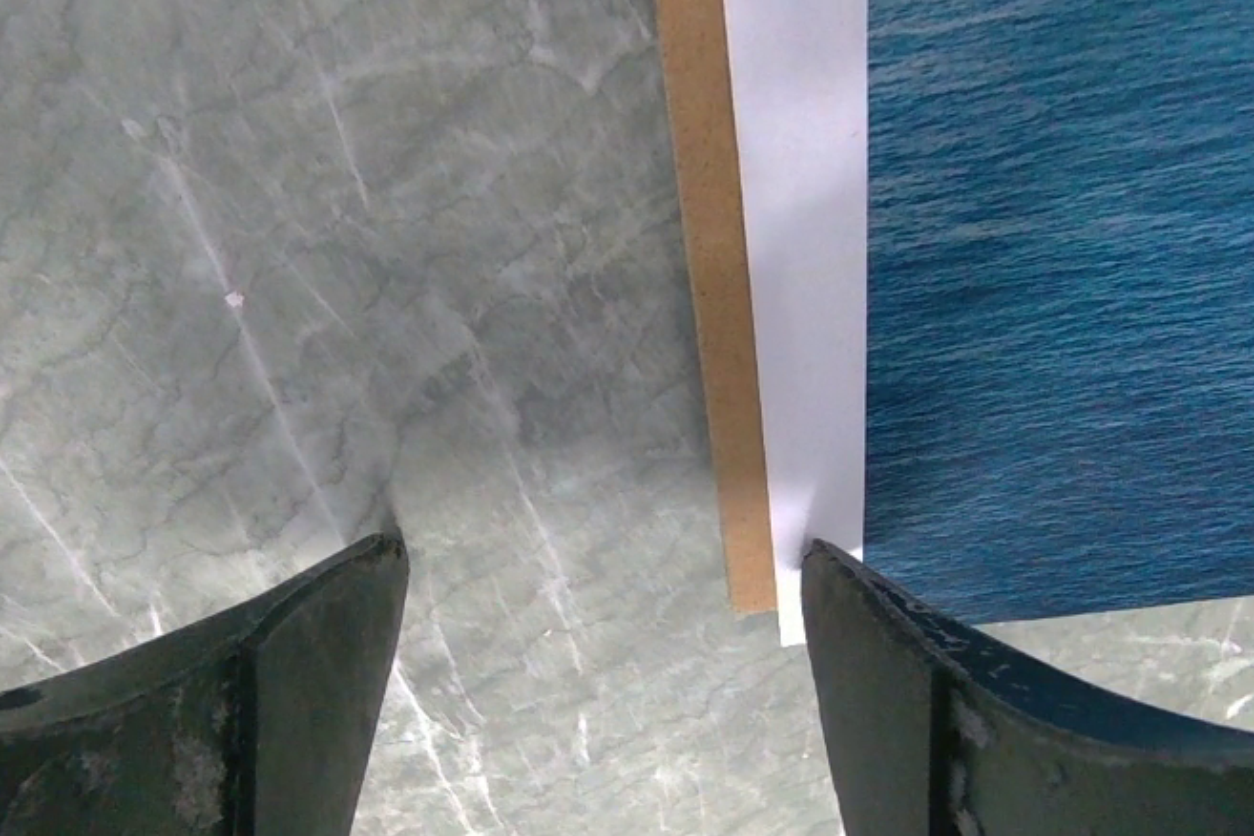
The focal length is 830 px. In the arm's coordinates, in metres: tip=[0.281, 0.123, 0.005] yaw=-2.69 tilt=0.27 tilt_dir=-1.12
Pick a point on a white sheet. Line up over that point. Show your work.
White sheet: at (798, 35)
Spot straight below the gripper: (598, 543)
Error right in the image ~ 0.026 m
Error up in the image ~ 0.084 m
Image right, in the arm's axes = (cos(yaw), sin(yaw)) = (cos(-2.69), sin(-2.69)) = (-0.900, -0.436)
Image up, in the arm's axes = (-sin(yaw), cos(yaw)) = (0.436, -0.900)
Move = error right * image right + error up * image up = 0.026 * (-0.900, -0.436) + 0.084 * (0.436, -0.900) = (0.013, -0.087) m
Target = tip + move = (0.281, 0.123) + (0.013, -0.087) = (0.294, 0.036) m
Distance to move = sqrt(0.013**2 + (-0.087)**2) = 0.088 m
Already lined up (within 0.02 m)? 0.088 >= 0.02, so no
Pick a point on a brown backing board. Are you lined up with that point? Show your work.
Brown backing board: at (720, 254)
Spot straight below the gripper: (598, 543)
Error right in the image ~ 0.019 m
Error up in the image ~ 0.055 m
Image right, in the arm's axes = (cos(yaw), sin(yaw)) = (cos(-2.69), sin(-2.69)) = (-0.900, -0.436)
Image up, in the arm's axes = (-sin(yaw), cos(yaw)) = (0.436, -0.900)
Move = error right * image right + error up * image up = 0.019 * (-0.900, -0.436) + 0.055 * (0.436, -0.900) = (0.007, -0.058) m
Target = tip + move = (0.281, 0.123) + (0.007, -0.058) = (0.288, 0.065) m
Distance to move = sqrt(0.007**2 + (-0.058)**2) = 0.058 m
Lined up (within 0.02 m)? 0.058 >= 0.02, so no
